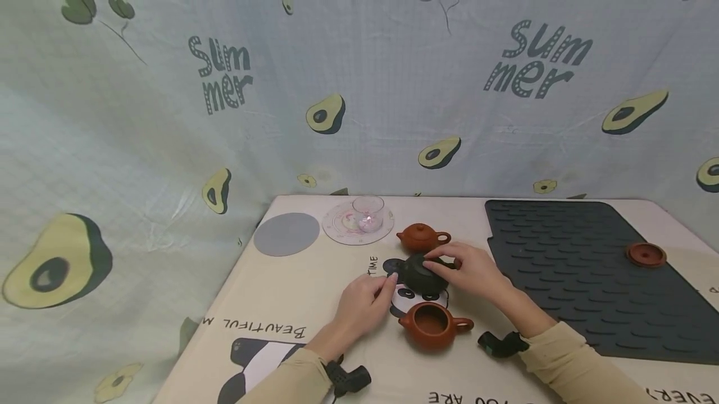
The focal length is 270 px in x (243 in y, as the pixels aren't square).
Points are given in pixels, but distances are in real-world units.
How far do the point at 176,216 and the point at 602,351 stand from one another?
0.695 metres

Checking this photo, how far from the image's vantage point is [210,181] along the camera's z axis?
0.504 meters

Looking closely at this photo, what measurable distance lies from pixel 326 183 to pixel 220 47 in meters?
0.387

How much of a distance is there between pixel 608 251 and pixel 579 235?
58mm

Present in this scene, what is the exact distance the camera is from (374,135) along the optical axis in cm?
60.2

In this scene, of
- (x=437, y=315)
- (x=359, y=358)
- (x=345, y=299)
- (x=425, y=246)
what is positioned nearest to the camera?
(x=359, y=358)

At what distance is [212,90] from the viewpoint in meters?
0.460

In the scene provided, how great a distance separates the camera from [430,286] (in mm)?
500

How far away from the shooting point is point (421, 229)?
558mm

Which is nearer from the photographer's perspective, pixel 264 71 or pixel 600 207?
pixel 264 71

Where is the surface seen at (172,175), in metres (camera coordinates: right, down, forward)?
(-0.288, -0.046, 0.408)

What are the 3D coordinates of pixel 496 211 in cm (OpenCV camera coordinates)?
(33.7, 2.5, 67.6)

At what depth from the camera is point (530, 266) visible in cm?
53.9

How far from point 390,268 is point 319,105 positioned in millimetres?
407

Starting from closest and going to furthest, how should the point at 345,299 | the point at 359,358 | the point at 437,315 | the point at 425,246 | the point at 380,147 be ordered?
the point at 359,358 → the point at 345,299 → the point at 437,315 → the point at 425,246 → the point at 380,147

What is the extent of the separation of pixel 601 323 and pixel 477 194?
37.2cm

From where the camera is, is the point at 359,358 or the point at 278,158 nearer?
the point at 359,358

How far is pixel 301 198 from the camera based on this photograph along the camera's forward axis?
2.426 ft

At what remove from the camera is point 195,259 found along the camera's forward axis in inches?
17.50

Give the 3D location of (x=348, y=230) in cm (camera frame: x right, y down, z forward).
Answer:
(-3.4, 7.4, 64.5)

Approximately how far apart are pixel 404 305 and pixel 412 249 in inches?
5.03

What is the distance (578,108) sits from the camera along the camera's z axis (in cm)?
53.9

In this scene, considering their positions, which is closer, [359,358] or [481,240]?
[359,358]
